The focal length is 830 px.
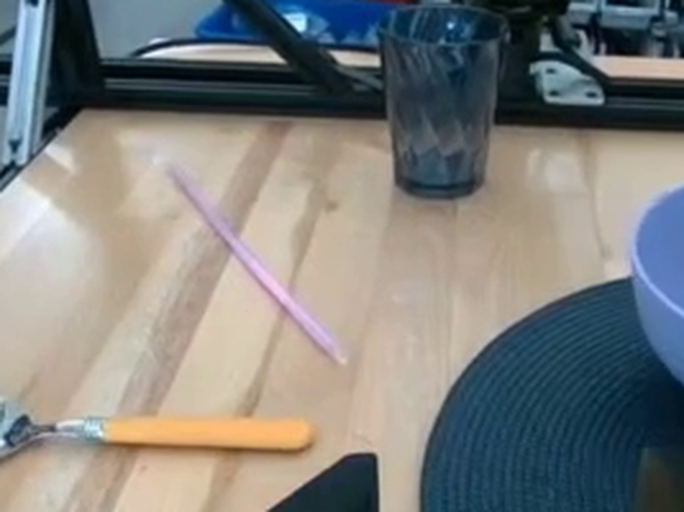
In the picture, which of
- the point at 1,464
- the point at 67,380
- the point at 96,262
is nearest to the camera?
the point at 1,464

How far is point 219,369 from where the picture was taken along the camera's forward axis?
1.446 feet

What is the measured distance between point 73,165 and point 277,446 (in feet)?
1.19

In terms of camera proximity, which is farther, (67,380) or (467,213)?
(467,213)

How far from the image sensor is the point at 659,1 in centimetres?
215.3

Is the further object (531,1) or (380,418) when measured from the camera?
(531,1)

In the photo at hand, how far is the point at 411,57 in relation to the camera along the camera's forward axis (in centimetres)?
55.2

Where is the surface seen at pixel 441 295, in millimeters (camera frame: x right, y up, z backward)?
(60, -24, -491)

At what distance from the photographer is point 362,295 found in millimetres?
494

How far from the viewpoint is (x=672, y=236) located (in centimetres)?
40.1

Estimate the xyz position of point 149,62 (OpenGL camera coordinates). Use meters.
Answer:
(-0.170, 0.172, -0.791)

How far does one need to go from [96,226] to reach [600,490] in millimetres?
379

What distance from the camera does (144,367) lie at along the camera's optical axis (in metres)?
0.45

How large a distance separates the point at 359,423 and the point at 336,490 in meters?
0.32

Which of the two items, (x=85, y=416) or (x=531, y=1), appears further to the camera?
(x=531, y=1)

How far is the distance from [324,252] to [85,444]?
20.0cm

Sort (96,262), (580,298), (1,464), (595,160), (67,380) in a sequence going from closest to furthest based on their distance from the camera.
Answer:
(1,464), (67,380), (580,298), (96,262), (595,160)

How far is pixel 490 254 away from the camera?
52.9 centimetres

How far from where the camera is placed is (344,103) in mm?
720

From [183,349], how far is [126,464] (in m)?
0.09

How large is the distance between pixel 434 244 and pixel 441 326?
0.291 feet

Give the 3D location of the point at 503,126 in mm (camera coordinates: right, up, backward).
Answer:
(137, 108, -701)

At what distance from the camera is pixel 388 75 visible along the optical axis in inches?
22.73
